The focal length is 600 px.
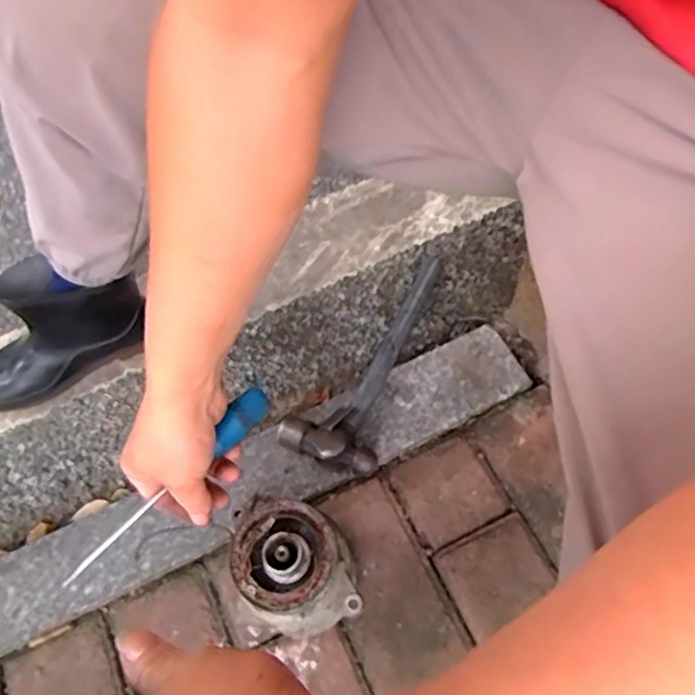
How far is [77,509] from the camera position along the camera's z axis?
727mm

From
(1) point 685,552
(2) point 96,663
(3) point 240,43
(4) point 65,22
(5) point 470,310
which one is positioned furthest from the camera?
(5) point 470,310

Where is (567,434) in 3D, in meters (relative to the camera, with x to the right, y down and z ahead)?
(0.108, 0.043, 0.295)

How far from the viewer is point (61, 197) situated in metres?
0.509

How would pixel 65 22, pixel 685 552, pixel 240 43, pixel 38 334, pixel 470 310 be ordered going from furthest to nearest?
pixel 470 310, pixel 38 334, pixel 65 22, pixel 240 43, pixel 685 552

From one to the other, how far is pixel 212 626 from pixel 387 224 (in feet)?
1.931

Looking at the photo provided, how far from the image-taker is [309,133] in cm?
34.3

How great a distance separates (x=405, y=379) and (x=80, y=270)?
39.6 centimetres

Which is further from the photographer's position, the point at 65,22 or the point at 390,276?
the point at 390,276

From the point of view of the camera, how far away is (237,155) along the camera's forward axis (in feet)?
1.080

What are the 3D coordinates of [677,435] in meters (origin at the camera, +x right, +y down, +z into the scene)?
(0.144, 0.038, 0.262)

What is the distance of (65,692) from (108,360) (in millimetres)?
381

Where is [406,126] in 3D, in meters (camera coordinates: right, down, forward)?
(0.040, -0.151, 0.410)

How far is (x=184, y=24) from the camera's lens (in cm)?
29.0

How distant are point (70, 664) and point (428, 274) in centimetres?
62.4

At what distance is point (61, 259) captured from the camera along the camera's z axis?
0.614 meters

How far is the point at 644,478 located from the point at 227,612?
53.0 centimetres

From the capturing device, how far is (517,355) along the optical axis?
2.590 ft

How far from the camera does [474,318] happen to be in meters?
0.818

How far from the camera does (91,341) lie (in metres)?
0.736

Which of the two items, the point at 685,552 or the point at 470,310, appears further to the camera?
the point at 470,310

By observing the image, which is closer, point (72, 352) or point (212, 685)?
point (212, 685)

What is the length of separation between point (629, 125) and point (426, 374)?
1.515 feet
